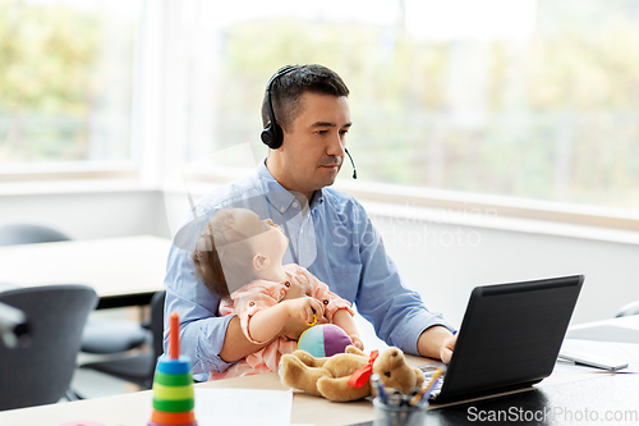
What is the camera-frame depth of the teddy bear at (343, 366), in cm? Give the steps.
Opposite edges: (281, 381), (421, 371)
Actual span across the line of sight: about 23.5 cm
Span in pixels = sqrt((421 - 281)^2 + (381 - 371)^2) = 140 px
Focal length: about 1570 px
Depth = focal length * actual span / span in pixels = 1570 * 23.5 / 140 = 263.5 cm
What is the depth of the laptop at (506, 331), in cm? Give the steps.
Opposite edges: (430, 401), (583, 276)
Actual span across the line of sight: about 32.9 cm
Span in pixels = sqrt((583 - 430)^2 + (401 - 276)^2) = 198 px
Depth = focal length * actual span / span in pixels = 1570 * 32.9 / 198 = 260.9 cm
